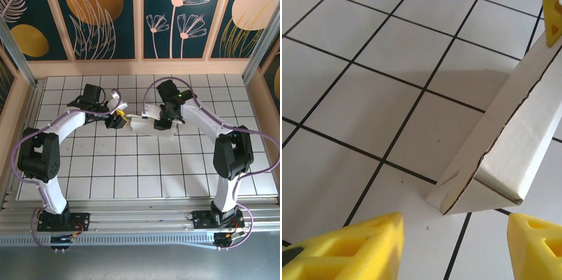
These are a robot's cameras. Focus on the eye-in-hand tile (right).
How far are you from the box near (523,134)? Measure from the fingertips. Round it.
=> It measures 2 inches.
